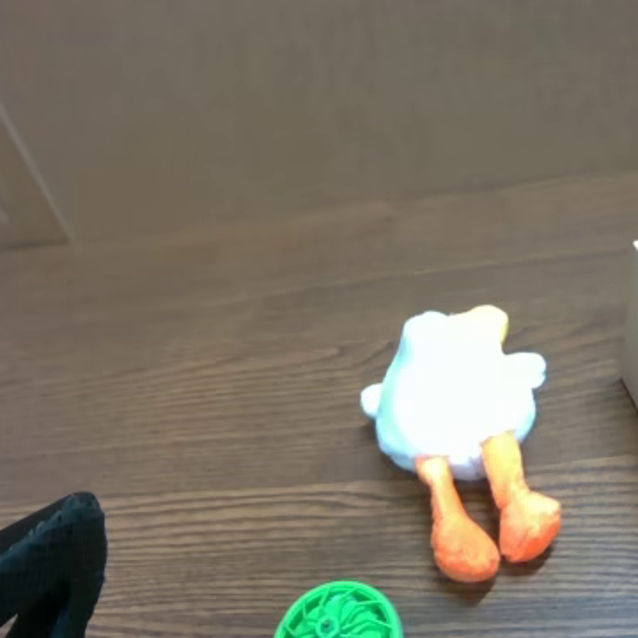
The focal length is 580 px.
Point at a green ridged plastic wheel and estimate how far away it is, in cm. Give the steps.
Position in the image: (344, 610)
Edges: (289, 609), (394, 609)
Apparent span = 394 - 289 = 105 px
Physical span: about 4.3 cm
Depth = focal length * physical span / apparent span = 580 * 4.3 / 105 = 23.8 cm
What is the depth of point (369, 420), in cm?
34.4
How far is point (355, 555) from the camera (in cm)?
27.2
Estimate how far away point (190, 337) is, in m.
0.45
